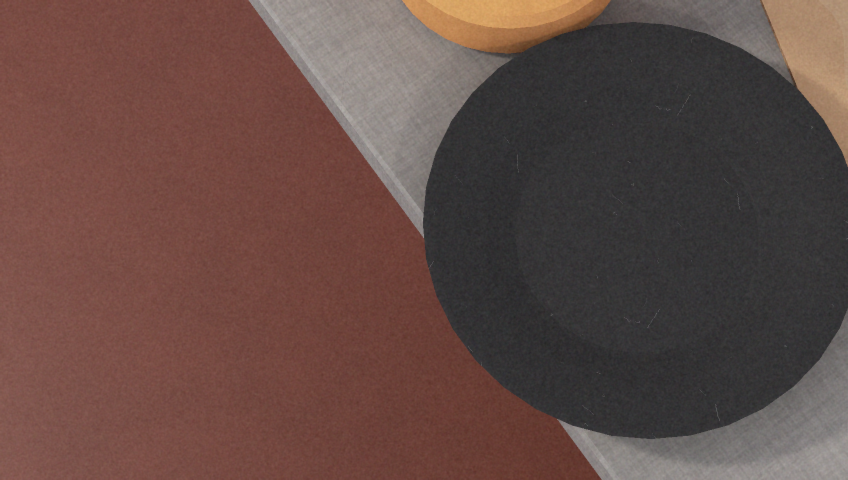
what is the distance from camera to point <419, 287> minus the distance to point <684, 297>
In centimeters, please.
Measured from the camera, point <419, 287> sits behind point <684, 297> by 86.2 cm.
Work out how far the plate at <640, 230> is from the camera's viewpoint. In centimeters, please.
The camera sees the plate at <640, 230> at a depth of 72.7 cm.
Which is the more distant of point <516, 19> and point <542, 427>?
From the camera's viewpoint, the farther of point <516, 19> and point <542, 427> is point <542, 427>.
From the camera, how far is point <702, 365>? In centimeters, please.
In camera coordinates, point <702, 365> has a depth of 70.4 cm.
